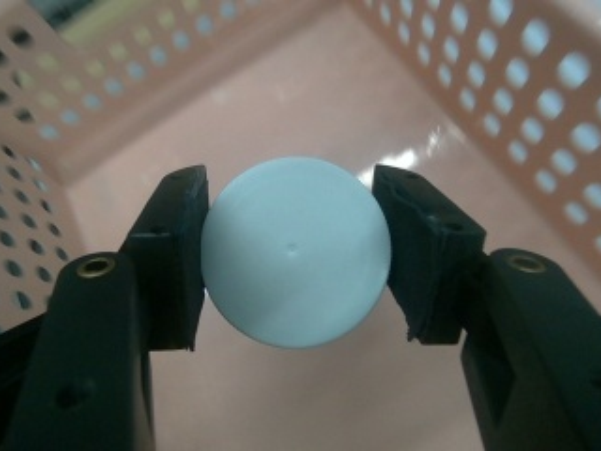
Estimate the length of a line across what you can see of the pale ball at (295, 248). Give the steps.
True size ≈ 4.6 cm
Edges: (295, 156), (295, 348)
Size in the image = 348 - 156 = 192 px
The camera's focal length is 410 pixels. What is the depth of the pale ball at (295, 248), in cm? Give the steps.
Depth = focal length × true size / size in the image = 410 × 4.6 / 192 = 9.8 cm
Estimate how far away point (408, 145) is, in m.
0.199
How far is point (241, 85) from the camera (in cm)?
23.6
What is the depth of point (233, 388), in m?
0.184
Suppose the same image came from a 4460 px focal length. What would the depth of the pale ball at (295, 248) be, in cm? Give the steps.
Depth = focal length × true size / size in the image = 4460 × 4.6 / 192 = 106.9 cm
